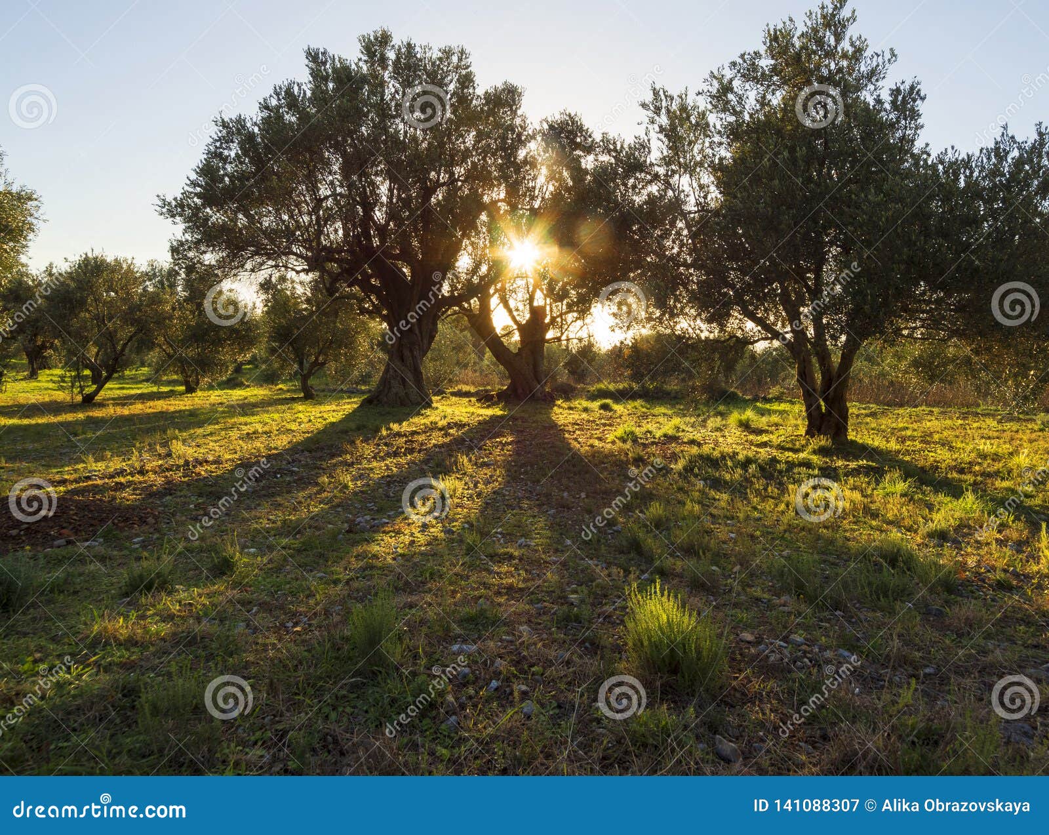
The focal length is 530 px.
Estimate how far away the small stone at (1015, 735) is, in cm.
466.4
